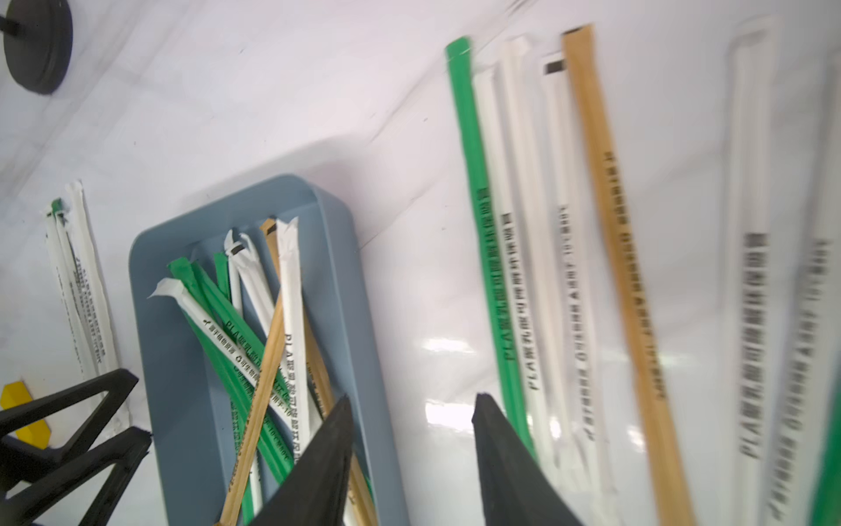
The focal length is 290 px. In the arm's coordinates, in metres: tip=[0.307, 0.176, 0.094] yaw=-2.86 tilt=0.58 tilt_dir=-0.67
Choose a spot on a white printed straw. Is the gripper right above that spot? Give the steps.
White printed straw: at (515, 48)
Going straight down, the gripper lands at: (466, 349)
Offset right in the image ≈ 0.027 m
Offset up in the image ≈ 0.158 m
Image right, in the arm's axes = (cos(yaw), sin(yaw)) = (cos(-2.86), sin(-2.86)) = (-0.961, -0.278)
Image up, in the arm's axes = (-sin(yaw), cos(yaw)) = (0.278, -0.961)
Move = offset right · image right + offset up · image up = 0.027 · (-0.961, -0.278) + 0.158 · (0.278, -0.961) = (0.018, -0.159) m
New position = tip + move = (0.307, 0.176) + (0.018, -0.159) = (0.325, 0.017) m
Distance to move = √(0.018² + (-0.159)²) = 0.160 m
Lined up (within 0.02 m)? 0.160 ≥ 0.02, so no
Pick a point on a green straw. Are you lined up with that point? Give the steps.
Green straw: at (460, 48)
Going straight down, the gripper lands at: (466, 349)
Offset right in the image ≈ -0.004 m
Offset up in the image ≈ 0.163 m
Image right, in the arm's axes = (cos(yaw), sin(yaw)) = (cos(-2.86), sin(-2.86)) = (-0.961, -0.278)
Image up, in the arm's axes = (-sin(yaw), cos(yaw)) = (0.278, -0.961)
Move = offset right · image right + offset up · image up = -0.004 · (-0.961, -0.278) + 0.163 · (0.278, -0.961) = (0.049, -0.156) m
New position = tip + move = (0.307, 0.176) + (0.049, -0.156) = (0.356, 0.020) m
Distance to move = √(0.049² + (-0.156)²) = 0.164 m
Lined up (within 0.02 m)? 0.164 ≥ 0.02, so no
